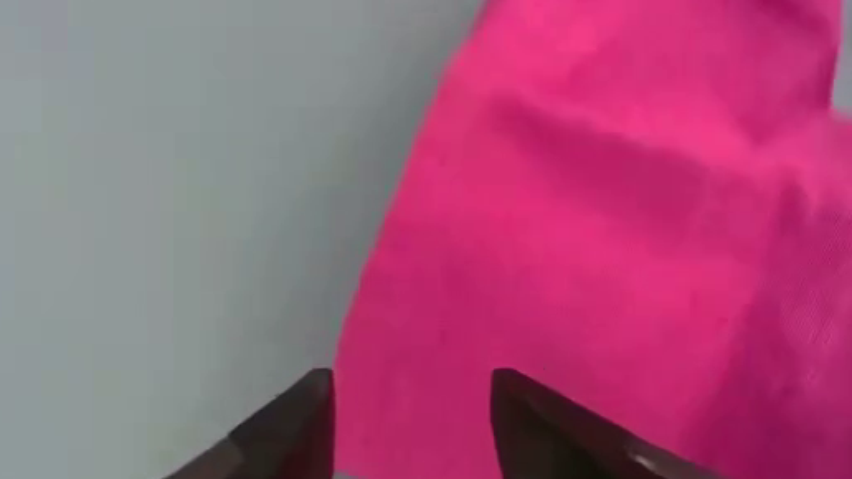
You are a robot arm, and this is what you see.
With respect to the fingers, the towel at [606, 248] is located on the right.
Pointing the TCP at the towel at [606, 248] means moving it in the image up.
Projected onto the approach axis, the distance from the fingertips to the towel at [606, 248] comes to 0.053m.
